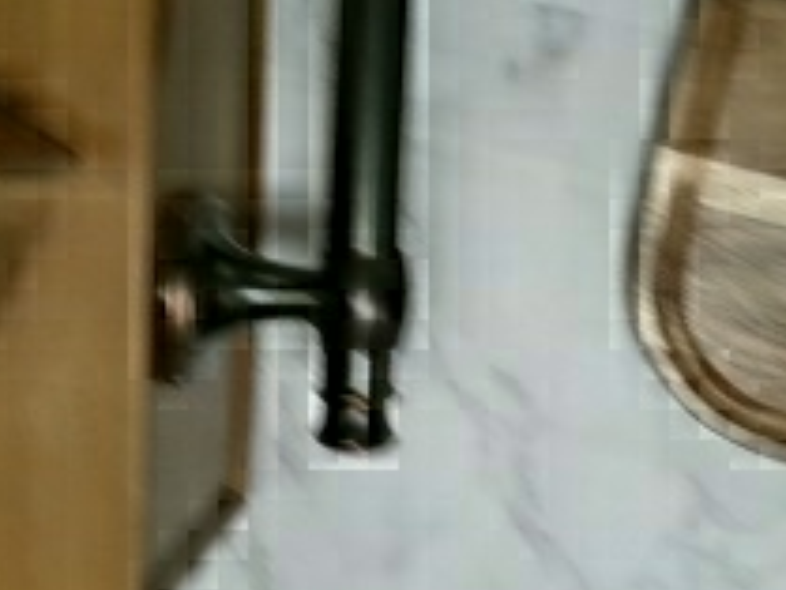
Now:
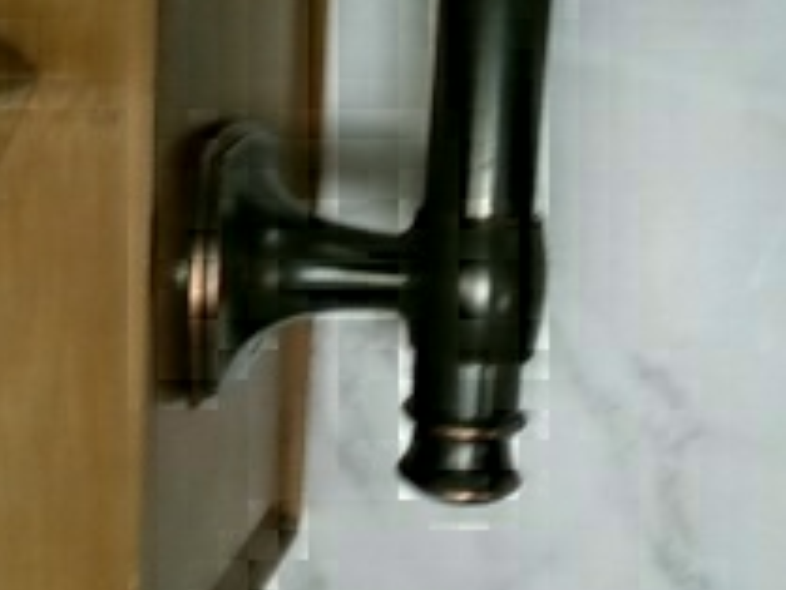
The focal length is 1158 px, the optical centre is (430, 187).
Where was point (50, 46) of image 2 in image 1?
[86, 145]
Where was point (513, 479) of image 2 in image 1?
[393, 439]
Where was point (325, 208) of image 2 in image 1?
[261, 253]
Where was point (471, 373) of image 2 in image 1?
[362, 360]
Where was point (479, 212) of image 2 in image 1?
[361, 251]
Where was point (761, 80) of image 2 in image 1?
[573, 163]
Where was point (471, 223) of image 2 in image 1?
[355, 257]
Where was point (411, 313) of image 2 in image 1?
[320, 324]
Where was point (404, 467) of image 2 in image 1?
[317, 436]
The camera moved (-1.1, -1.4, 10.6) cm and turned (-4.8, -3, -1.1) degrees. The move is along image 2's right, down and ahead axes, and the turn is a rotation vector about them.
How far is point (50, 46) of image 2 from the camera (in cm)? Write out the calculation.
In image 1: (86, 145)
Lens distortion: small
Without the rotation = (86, 145) rotated by (4.8, 3, 1.1) degrees = (151, 43)
Shift in x = 151 − 50 = 101 px
Pixels from centre = 151 − 430 = -279 px
Depth = (focal length × move right − pixels from centre × move ahead) / shift = (1158 × (-1.1) − (-279) × 10.6) / 101 = (-1273.8 − (-2957.4)) / 101 = 1683.6 / 101 = 16.7 cm
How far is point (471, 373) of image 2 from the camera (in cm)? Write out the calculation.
In image 1: (362, 360)
Lens distortion: small
Without the rotation = (362, 360) rotated by (4.8, 3, 1.1) degrees = (421, 261)
Shift in y = 261 − 373 = -112 px
Pixels from centre = 261 − 187 = 74 px
Depth = (focal length × move down − pixels from centre × move ahead) / shift = (1158 × (-1.4) − 74 × 10.6) / (-112) = (-1621.2 − 784.4) / (-112) = -2405.6 / (-112) = 21.5 cm
